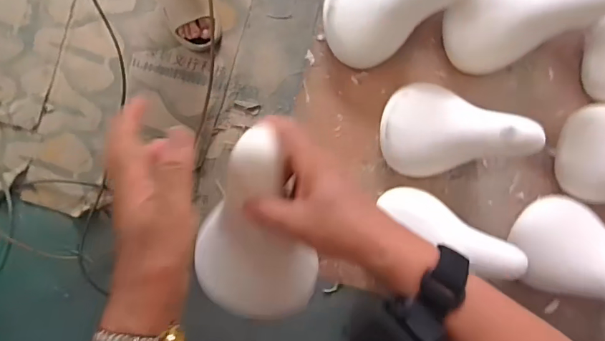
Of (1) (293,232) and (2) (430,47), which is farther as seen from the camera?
(2) (430,47)

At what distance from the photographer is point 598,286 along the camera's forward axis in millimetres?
493

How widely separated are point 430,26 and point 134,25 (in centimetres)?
81.7

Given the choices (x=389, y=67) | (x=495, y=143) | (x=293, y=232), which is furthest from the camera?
(x=389, y=67)

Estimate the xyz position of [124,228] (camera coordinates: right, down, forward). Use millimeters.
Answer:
(-115, 37, 279)

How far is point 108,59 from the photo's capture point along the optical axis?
1.138 meters

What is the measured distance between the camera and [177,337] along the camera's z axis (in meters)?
0.276

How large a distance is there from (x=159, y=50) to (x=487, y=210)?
0.909 m

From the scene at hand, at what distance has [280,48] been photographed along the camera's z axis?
108.2 cm

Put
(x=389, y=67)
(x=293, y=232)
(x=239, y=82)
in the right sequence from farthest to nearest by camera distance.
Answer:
(x=239, y=82)
(x=389, y=67)
(x=293, y=232)

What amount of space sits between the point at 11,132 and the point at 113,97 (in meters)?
0.310

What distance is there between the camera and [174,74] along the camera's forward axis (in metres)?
1.116

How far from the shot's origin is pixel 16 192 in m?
1.147

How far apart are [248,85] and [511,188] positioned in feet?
2.318

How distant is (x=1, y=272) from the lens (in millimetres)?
1068

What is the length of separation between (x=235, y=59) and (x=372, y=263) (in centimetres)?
90.0

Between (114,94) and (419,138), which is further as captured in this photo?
(114,94)

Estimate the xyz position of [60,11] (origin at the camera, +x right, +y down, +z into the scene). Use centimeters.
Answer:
(-64.2, -42.3, 114.1)

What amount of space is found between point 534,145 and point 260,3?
0.818 metres

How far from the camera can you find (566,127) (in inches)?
21.82

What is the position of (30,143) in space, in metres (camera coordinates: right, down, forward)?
(-0.743, -0.073, 1.176)

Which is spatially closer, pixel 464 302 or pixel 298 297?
pixel 464 302

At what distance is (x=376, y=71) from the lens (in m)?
0.598
